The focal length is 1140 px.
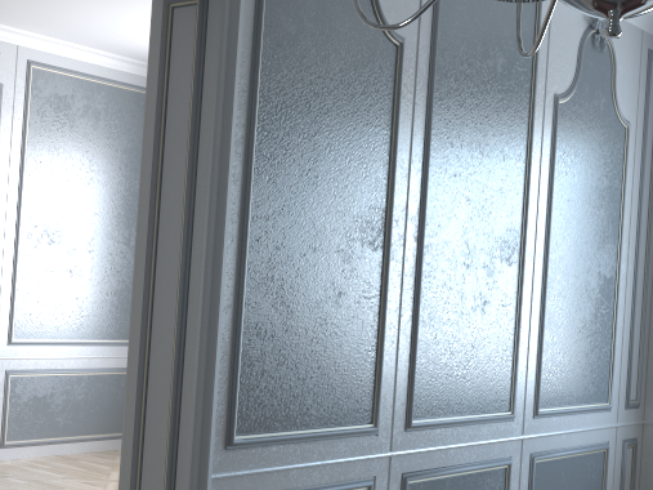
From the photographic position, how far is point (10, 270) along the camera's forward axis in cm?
723

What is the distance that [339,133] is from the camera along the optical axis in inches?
154

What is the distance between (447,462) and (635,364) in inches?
72.5

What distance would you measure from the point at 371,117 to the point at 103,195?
13.6 feet

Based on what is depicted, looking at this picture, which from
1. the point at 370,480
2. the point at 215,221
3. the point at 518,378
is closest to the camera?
the point at 215,221

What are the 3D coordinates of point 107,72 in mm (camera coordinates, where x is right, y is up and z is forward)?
(-1510, 1185, 7830)

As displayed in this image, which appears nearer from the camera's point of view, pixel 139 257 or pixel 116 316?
pixel 139 257

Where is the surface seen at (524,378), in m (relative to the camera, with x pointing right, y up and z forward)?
(0.86, -0.58, 5.03)

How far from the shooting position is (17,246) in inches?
285

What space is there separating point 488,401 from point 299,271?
1.40 m

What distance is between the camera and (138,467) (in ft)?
11.6

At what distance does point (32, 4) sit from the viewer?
645 centimetres

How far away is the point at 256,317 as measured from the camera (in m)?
3.59

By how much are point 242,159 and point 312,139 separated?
0.35 meters

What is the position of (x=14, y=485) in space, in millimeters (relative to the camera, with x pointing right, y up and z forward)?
(-1786, -1377, 6432)

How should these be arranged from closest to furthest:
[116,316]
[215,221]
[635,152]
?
[215,221] < [635,152] < [116,316]

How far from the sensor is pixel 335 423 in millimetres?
3938

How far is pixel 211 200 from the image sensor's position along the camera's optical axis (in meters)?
3.43

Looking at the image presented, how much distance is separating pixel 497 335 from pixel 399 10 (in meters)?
1.46

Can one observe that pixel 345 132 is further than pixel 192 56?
Yes

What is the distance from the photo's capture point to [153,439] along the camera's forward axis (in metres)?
3.50

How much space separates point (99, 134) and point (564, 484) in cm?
405
